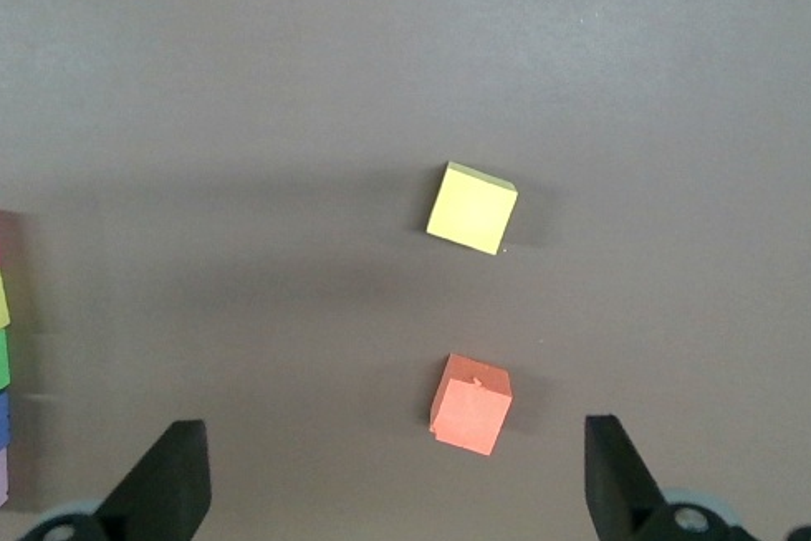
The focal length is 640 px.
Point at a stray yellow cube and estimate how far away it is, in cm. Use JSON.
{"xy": [475, 202], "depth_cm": 54.3}
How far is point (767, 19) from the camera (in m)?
0.568
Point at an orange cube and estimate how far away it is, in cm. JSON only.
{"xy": [472, 401], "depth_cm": 57.1}
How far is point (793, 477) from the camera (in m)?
0.640
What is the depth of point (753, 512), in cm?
64.7
